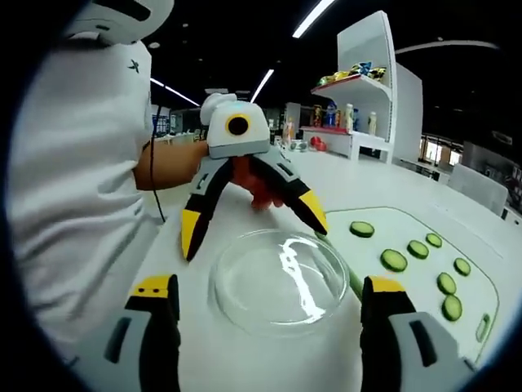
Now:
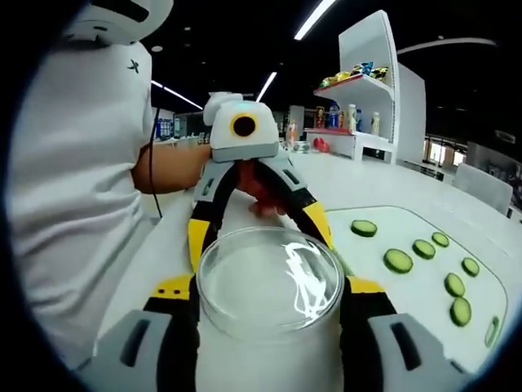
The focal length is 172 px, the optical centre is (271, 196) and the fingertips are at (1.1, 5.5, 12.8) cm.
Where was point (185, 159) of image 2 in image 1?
[182, 156]
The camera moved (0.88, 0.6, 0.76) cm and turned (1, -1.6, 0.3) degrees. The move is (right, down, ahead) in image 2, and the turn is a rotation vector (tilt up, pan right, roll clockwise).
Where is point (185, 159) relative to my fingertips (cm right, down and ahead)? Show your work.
Match in image 1: (182, 156)
Lens distortion: too large to triangulate
Depth by eye: about 27.6 cm
Right of the camera: about -15.3 cm
Down from the camera: about -6.6 cm
Offset = (right, down, depth) - fingertips = (-15.3, -6.6, 27.6) - (1.1, 5.5, 12.8) = (-16.4, -12.1, 14.8) cm
Between the fingers? no
